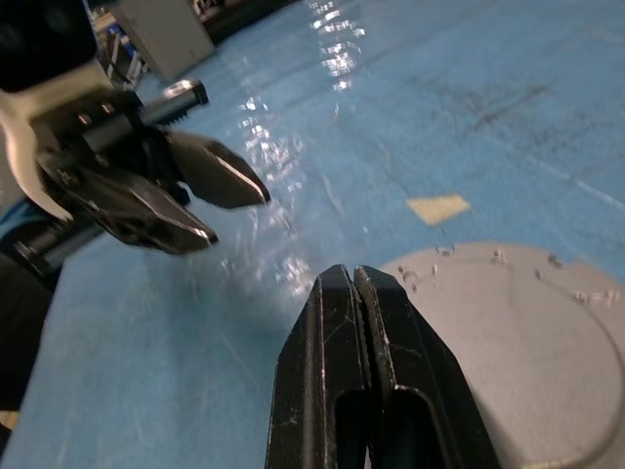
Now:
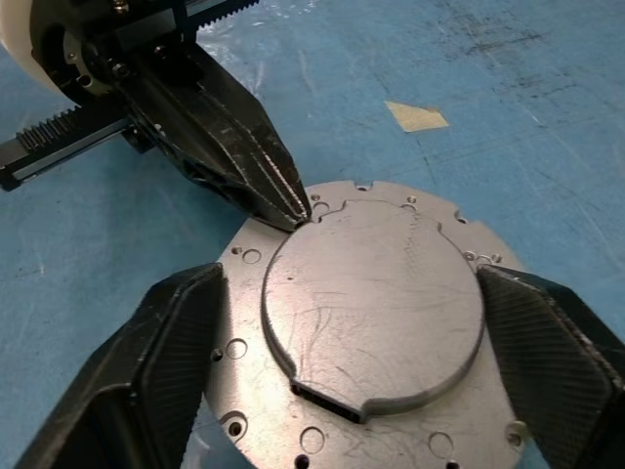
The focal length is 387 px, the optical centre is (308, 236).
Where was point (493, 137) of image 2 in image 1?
[519, 206]
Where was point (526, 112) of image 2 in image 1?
[548, 170]
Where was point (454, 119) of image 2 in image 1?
[475, 198]
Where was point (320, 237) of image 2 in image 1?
moved
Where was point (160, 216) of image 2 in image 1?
[227, 364]
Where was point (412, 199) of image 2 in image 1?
moved
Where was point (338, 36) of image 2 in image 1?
[354, 152]
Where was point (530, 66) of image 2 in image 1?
[542, 121]
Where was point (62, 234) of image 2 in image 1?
[153, 397]
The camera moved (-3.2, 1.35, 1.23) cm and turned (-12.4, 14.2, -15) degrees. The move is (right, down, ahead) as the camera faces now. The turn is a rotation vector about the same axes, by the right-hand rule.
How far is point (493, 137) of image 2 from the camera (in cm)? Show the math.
Same point in image 1: (519, 206)
Lens distortion: small
Corrected for the turn = (519, 206) rotated by (12.4, -14.2, 15) degrees = (423, 168)
Disparity in x = 423 - 493 = -70 px
Pixels from centre = 423 - 308 = 115 px
Depth = (focal length * move right - pixels from centre * move ahead) / disparity = (387 * (-3.2) - 115 * 1.23) / (-70) = (-1238.4 - 141.45) / (-70) = -1379.85 / (-70) = 19.7 cm
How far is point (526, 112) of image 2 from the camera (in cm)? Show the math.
Same point in image 1: (548, 170)
Lens distortion: small
Corrected for the turn = (548, 170) rotated by (12.4, -14.2, 15) degrees = (457, 142)
Disparity in x = 457 - 526 = -69 px
Pixels from centre = 457 - 308 = 149 px
Depth = (focal length * move right - pixels from centre * move ahead) / disparity = (387 * (-3.2) - 149 * 1.23) / (-69) = (-1238.4 - 183.27) / (-69) = -1421.67 / (-69) = 20.6 cm
